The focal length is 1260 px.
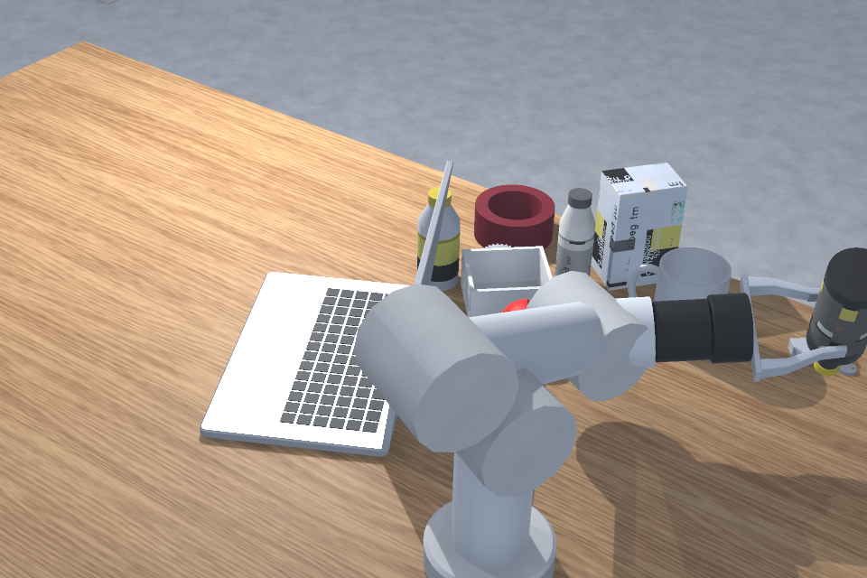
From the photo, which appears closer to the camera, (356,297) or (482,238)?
(356,297)

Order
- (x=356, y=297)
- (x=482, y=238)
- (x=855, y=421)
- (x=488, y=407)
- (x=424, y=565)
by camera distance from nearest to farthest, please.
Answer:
(x=488, y=407)
(x=424, y=565)
(x=855, y=421)
(x=356, y=297)
(x=482, y=238)

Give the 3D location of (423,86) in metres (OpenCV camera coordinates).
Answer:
(-0.031, -0.595, 3.702)

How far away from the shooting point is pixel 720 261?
1.550 metres

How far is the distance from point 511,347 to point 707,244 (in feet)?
6.574

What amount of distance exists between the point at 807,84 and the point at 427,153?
1.219 m

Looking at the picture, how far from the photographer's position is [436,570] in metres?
1.227

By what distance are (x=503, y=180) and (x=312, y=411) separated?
1907 mm

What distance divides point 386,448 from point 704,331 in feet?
1.210

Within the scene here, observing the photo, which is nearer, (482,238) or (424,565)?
(424,565)

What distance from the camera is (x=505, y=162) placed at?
10.988ft

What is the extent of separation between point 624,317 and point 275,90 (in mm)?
2488

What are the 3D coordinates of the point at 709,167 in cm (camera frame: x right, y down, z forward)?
(73.2, -32.2, 334.5)

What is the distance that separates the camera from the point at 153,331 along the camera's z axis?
1577 millimetres

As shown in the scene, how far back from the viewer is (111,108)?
205.6 centimetres

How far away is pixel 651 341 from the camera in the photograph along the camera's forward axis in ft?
4.439

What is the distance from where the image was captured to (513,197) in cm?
178.2

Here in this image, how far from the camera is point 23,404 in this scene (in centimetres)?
146.2

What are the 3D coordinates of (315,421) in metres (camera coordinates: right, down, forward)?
(-0.133, 0.150, 1.427)

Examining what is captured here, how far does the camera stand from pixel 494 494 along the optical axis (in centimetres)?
116.9

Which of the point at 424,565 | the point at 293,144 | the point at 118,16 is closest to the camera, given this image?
the point at 424,565

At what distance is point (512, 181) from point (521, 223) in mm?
1573

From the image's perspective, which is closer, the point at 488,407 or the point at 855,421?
the point at 488,407
